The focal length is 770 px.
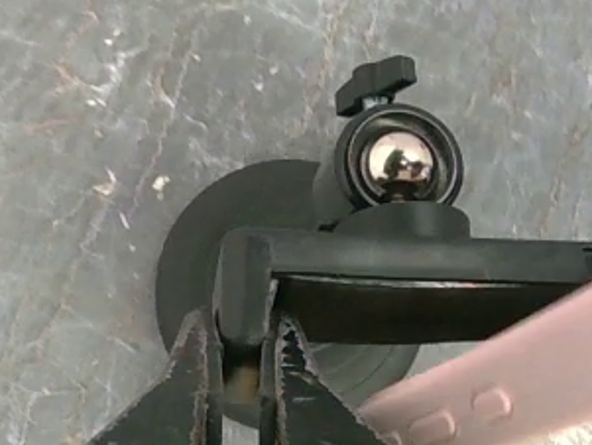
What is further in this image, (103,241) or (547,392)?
(103,241)

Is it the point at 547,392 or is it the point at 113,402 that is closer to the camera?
the point at 547,392

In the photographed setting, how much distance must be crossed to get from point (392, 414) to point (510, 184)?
0.26 metres

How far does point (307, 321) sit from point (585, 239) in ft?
0.78

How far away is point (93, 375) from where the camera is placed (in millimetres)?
325

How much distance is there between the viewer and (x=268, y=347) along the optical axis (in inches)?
4.87

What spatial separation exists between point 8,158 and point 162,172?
0.234 feet

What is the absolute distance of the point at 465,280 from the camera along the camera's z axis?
0.434 ft

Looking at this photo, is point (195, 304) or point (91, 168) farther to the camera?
point (91, 168)

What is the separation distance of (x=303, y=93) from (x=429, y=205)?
0.721ft

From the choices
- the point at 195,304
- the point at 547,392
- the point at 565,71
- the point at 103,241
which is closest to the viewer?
the point at 547,392

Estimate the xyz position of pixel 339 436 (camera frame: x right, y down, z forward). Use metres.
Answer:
(0.005, 0.025, 0.089)

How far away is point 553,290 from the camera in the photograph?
136 mm

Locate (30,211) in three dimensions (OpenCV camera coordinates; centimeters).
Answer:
(-12.0, -0.5, 34.1)

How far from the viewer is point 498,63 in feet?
1.20

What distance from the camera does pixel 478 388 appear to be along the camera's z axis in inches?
3.56

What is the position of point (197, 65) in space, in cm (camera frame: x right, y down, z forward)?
(-4.6, -7.3, 36.0)

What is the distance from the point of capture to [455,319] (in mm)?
144

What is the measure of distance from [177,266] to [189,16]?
0.13 m

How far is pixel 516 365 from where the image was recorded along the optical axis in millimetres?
84

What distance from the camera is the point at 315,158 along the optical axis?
0.35m

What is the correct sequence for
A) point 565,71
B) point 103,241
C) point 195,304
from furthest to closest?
point 565,71, point 103,241, point 195,304

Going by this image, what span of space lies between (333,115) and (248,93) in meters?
0.04
